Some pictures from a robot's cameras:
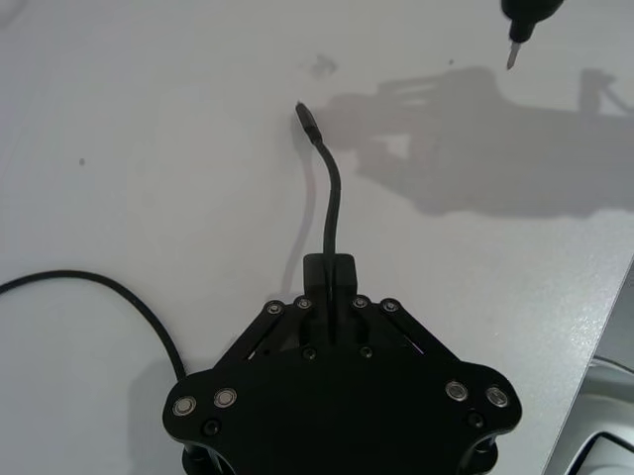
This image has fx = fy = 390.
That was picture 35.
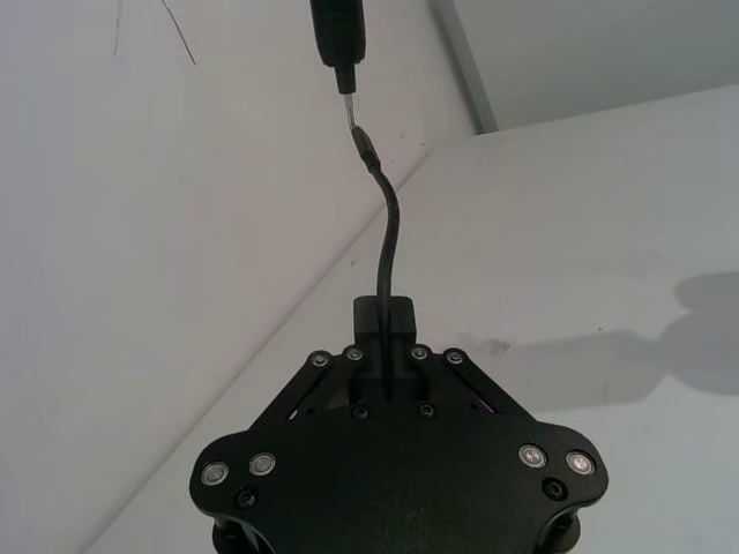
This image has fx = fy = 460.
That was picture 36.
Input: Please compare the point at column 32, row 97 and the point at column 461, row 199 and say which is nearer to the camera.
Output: The point at column 32, row 97
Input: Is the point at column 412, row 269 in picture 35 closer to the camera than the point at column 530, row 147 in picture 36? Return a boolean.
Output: True
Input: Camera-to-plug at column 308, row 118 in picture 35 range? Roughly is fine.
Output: About 24 cm
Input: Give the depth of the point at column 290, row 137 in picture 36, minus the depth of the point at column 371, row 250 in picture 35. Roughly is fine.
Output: 37 cm
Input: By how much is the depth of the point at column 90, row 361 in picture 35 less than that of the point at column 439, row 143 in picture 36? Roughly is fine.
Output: 72 cm
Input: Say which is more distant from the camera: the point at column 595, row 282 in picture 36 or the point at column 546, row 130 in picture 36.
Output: The point at column 546, row 130 in picture 36
